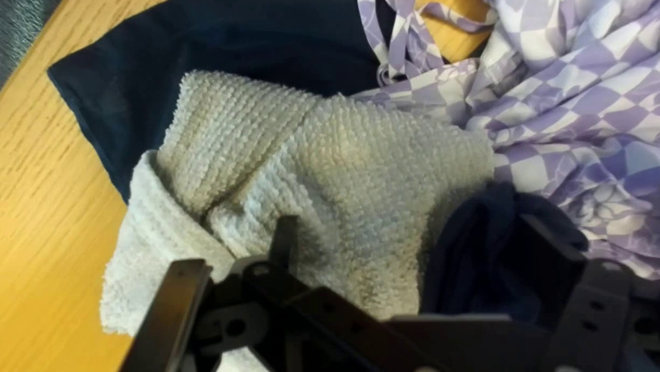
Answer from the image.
**Question:** I need to know which is nearer the camera, the surface at (321, 61) or the surface at (436, 178).
**Answer:** the surface at (436, 178)

**Question:** Is it the surface at (621, 211) or the surface at (111, 164) that's farther from the camera?
**Answer:** the surface at (111, 164)

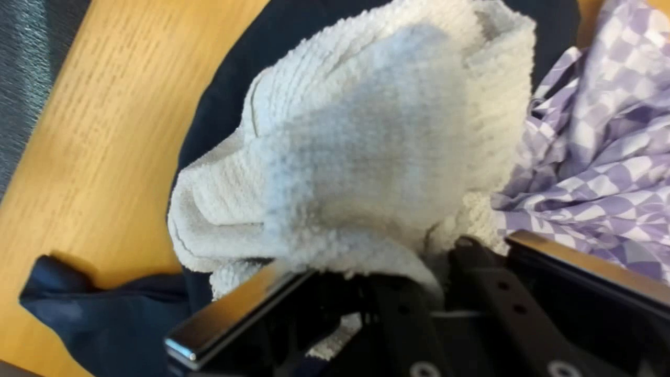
**Question:** I need to know which is nearer the camera, the surface at (568, 197) or the surface at (590, 287).
**Answer:** the surface at (590, 287)

**Question:** Is it the surface at (150, 293) or the surface at (632, 286) that's farther from the camera?
**Answer:** the surface at (150, 293)

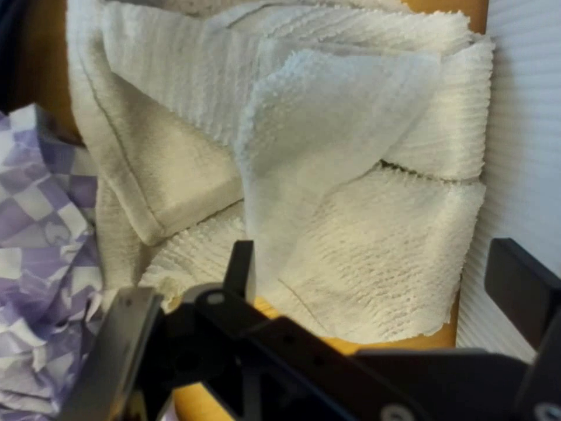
**Question:** I need to know which is nearer the camera, the surface at (99, 363) or the surface at (148, 104).
**Answer:** the surface at (99, 363)

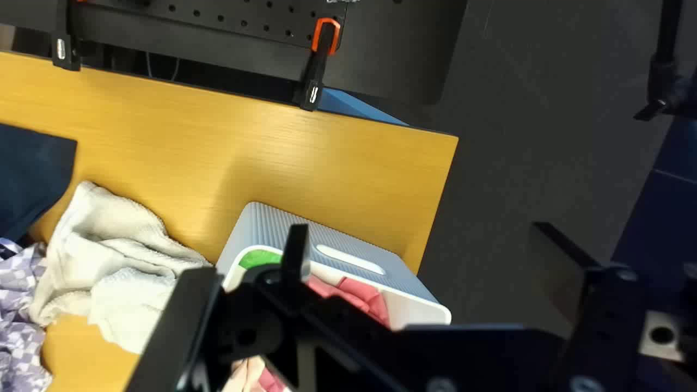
**Question:** I need to know which is nearer the camera, the surface at (560, 274) or the surface at (641, 46).
**Answer:** the surface at (560, 274)

